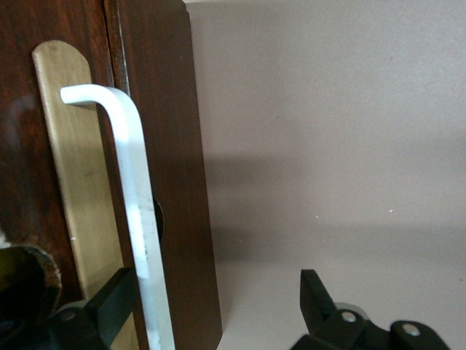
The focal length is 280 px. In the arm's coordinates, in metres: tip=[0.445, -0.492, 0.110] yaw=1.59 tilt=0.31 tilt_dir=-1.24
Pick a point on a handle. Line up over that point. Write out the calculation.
Handle: at (135, 189)
Spot straight below the gripper: (260, 219)
Error right in the picture ~ -0.023 m
Error up in the picture ~ 0.064 m
Picture right, in the arm's axes = (cos(yaw), sin(yaw)) = (cos(1.59), sin(1.59)) = (-0.019, 1.000)
Picture up, in the arm's axes = (-sin(yaw), cos(yaw)) = (-1.000, -0.019)
Move = error right * picture right + error up * picture up = -0.023 * (-0.019, 1.000) + 0.064 * (-1.000, -0.019) = (-0.064, -0.024) m
Target = tip + move = (0.445, -0.492) + (-0.064, -0.024) = (0.381, -0.516) m
Distance to move = sqrt((-0.064)**2 + (-0.024)**2) = 0.068 m
Already lined up (within 0.02 m)? 0.068 >= 0.02, so no
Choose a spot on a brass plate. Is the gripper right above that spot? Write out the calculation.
Brass plate: at (72, 183)
Spot straight below the gripper: (260, 219)
Error right in the picture ~ -0.055 m
Error up in the picture ~ 0.066 m
Picture right, in the arm's axes = (cos(yaw), sin(yaw)) = (cos(1.59), sin(1.59)) = (-0.019, 1.000)
Picture up, in the arm's axes = (-sin(yaw), cos(yaw)) = (-1.000, -0.019)
Move = error right * picture right + error up * picture up = -0.055 * (-0.019, 1.000) + 0.066 * (-1.000, -0.019) = (-0.065, -0.056) m
Target = tip + move = (0.445, -0.492) + (-0.065, -0.056) = (0.380, -0.548) m
Distance to move = sqrt((-0.065)**2 + (-0.056)**2) = 0.086 m
Lined up (within 0.02 m)? 0.086 >= 0.02, so no
